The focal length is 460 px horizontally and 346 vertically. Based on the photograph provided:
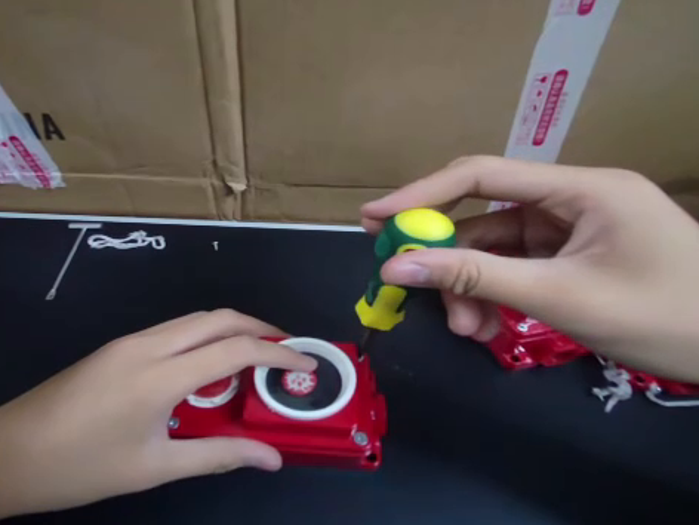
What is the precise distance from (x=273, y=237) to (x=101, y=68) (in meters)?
0.238

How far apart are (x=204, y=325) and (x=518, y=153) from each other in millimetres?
316

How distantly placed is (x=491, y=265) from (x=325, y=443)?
16.3 cm

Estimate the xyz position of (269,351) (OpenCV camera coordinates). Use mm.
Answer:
(-41, 58, 246)

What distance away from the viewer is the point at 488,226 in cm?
20.4

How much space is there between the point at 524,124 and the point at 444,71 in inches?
3.67

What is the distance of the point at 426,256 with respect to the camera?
6.78 inches

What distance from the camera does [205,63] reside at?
301 millimetres

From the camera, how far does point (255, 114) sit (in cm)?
35.1

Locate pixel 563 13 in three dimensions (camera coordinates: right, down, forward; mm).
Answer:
(145, -220, 294)

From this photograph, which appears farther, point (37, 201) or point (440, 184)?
point (37, 201)

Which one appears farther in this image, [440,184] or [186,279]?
[186,279]

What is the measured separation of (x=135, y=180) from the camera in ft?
1.321

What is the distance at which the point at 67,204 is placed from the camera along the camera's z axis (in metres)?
0.419

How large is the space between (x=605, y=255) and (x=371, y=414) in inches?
7.25

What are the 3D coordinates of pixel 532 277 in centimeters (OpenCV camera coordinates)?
(6.0, 0.5, 16.8)

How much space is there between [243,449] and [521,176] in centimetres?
21.3

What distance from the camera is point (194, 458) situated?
0.238 meters

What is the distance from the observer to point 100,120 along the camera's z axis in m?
0.337

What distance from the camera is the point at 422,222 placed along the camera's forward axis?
0.181 m
